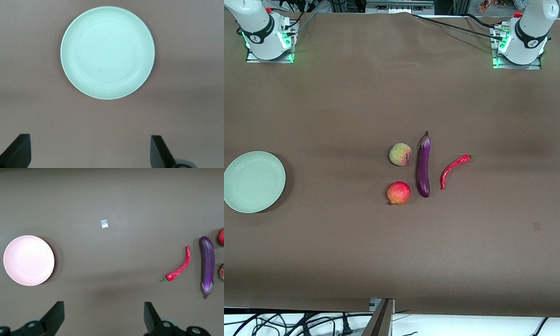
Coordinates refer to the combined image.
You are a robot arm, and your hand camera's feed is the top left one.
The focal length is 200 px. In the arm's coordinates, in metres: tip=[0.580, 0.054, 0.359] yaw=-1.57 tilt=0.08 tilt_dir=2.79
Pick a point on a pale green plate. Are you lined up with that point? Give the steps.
Pale green plate: pixel (108, 53)
Where the gripper would land: (104, 61)
Error right in the image: about 0.010 m
Error up in the image: about 0.023 m
Image right, in the arm's axes = (cos(yaw), sin(yaw)) = (cos(-1.57), sin(-1.57)) = (0.001, -1.000)
Image up, in the arm's axes = (-sin(yaw), cos(yaw)) = (1.000, 0.001)
Move = error right * image right + error up * image up = 0.010 * (0.001, -1.000) + 0.023 * (1.000, 0.001) = (0.023, -0.010) m
Goal = tip + move = (0.580, 0.054) + (0.023, -0.010) = (0.603, 0.044) m
Distance to move = sqrt(0.023^2 + (-0.010)^2) = 0.025 m
Lined up (within 0.02 m)? 0.025 >= 0.02, so no
